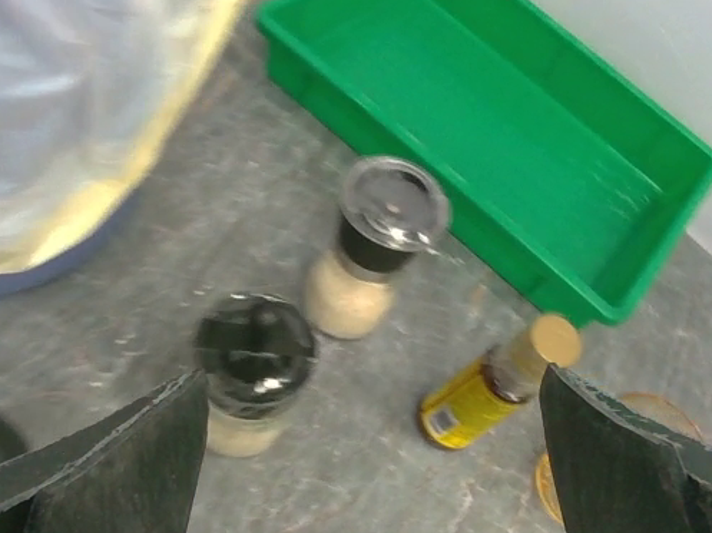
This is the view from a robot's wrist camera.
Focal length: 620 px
If a finger tracing straight across the picture must touch the small bottle @ 489,390 before the jar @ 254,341, does it start from the left or right? Return JSON.
=> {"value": "right"}
Which way would a fan aimed from the small bottle @ 489,390 at the jar push the air, left or right as seen by the camera? Return JSON.
=> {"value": "left"}
